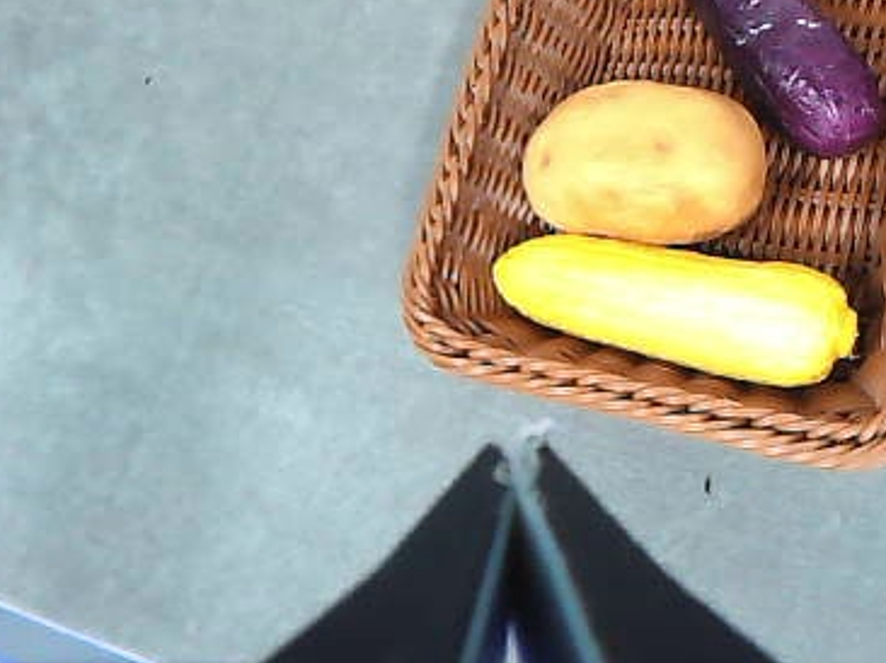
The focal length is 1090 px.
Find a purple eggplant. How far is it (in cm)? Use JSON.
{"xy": [766, 15], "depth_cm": 40.1}
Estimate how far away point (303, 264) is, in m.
0.49
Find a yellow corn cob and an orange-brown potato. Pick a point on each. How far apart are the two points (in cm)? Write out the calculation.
Yellow corn cob: at (679, 310), depth ≈ 37.7 cm
Orange-brown potato: at (647, 160), depth ≈ 38.0 cm
Gap in the image plane ≈ 5.3 cm
Depth gap = 38.0 - 37.7 = 0.3 cm
Straight-line distance = √(gap in the image plane² + depth gap²) = √(5.3² + 0.3²) = 5.3 cm
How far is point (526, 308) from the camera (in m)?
0.41
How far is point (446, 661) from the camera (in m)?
0.08
